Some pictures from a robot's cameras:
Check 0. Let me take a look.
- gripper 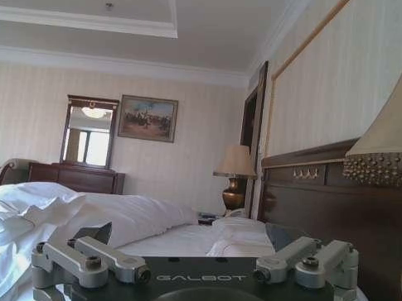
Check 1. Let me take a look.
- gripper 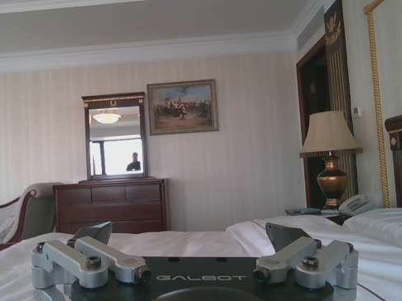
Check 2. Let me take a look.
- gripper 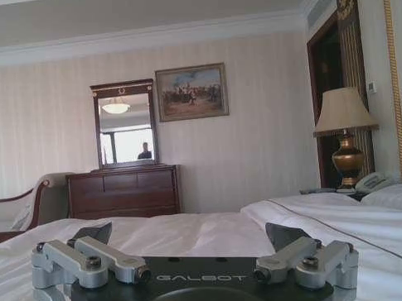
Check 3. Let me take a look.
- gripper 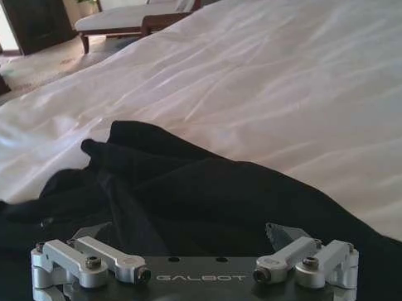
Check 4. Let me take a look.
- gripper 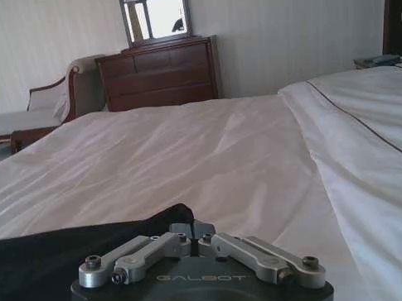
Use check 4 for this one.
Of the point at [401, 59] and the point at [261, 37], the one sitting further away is the point at [261, 37].
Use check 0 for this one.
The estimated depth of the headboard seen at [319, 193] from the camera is 161 cm.
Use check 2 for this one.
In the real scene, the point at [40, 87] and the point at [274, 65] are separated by 272 cm, point to point.
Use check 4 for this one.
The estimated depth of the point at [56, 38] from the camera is 354 cm.
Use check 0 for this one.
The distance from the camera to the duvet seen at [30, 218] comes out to 96 cm.
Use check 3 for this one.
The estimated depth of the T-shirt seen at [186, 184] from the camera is 35 cm.
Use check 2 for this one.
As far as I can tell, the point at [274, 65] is 371 cm from the camera.
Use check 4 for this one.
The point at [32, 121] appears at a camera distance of 320 cm.
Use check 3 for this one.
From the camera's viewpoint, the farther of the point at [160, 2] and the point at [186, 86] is the point at [160, 2].
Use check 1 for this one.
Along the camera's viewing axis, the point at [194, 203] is 367 cm out.
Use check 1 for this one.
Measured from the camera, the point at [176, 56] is 378 cm away.
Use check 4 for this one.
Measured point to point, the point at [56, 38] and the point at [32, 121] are 103 cm apart.
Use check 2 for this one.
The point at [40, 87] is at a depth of 371 cm.
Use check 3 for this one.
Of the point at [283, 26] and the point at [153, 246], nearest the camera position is the point at [153, 246].
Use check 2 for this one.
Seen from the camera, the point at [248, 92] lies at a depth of 370 cm.
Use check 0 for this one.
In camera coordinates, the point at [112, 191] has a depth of 393 cm.
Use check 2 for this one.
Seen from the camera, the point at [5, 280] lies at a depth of 83 cm.
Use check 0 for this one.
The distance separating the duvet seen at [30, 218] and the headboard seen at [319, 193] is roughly 128 cm.
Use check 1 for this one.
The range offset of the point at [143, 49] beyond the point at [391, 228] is 234 cm.
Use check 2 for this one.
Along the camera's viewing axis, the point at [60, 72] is 372 cm out.
